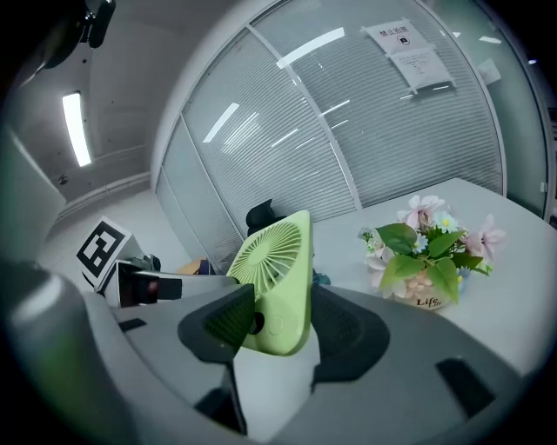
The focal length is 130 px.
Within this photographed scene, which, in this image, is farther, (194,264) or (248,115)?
(194,264)

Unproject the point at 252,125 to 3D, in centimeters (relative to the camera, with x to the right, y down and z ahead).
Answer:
(-19.4, -66.7, 79.6)

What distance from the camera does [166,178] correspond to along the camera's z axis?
67.78 inches

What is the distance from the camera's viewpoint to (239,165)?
38.58 inches

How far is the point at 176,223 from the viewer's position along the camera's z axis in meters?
2.192

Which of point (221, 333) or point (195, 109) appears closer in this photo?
point (221, 333)

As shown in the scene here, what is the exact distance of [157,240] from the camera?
7.059 feet

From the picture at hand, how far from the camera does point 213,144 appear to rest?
3.321 ft

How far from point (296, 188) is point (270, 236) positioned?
74.8 centimetres

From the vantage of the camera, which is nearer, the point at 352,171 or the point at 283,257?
the point at 283,257

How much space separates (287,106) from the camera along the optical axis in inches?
25.62

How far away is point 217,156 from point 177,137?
2.834 feet

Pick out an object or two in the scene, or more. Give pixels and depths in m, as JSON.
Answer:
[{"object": "fan", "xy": [276, 265], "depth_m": 0.125}]

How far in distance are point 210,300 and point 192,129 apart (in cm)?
164.2

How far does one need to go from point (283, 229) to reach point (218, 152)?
120.4 centimetres

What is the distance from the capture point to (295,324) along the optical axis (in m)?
0.082

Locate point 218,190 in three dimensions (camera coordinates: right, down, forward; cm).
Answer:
(-60.6, -29.4, 121.0)

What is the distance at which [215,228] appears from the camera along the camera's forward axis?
1527 mm
